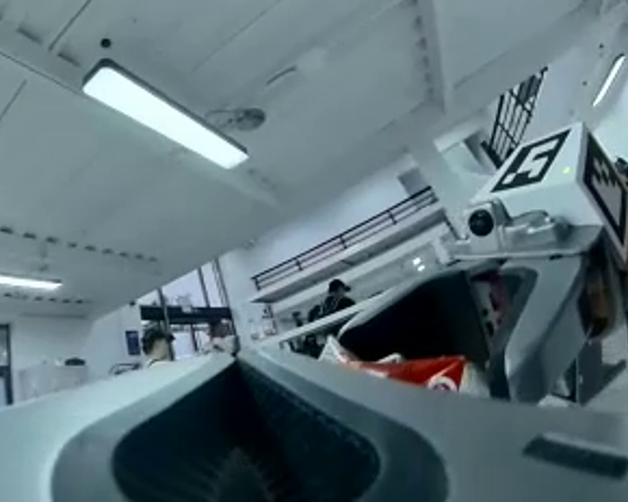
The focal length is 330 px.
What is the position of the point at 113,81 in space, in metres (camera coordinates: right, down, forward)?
(-1.005, -0.865, 1.309)

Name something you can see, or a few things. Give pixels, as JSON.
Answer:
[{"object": "carton", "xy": [410, 375]}]

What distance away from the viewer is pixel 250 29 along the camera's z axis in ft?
6.23

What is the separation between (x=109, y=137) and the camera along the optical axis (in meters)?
2.19

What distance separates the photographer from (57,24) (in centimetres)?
112.2

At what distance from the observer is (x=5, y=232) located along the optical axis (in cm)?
254.8

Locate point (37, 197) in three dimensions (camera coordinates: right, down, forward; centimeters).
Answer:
(-260.1, -42.8, 237.2)

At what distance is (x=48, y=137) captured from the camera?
5.936 ft

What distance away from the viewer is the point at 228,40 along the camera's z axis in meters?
1.90

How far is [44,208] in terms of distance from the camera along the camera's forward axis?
2.57m

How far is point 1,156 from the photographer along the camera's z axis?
1.68 meters
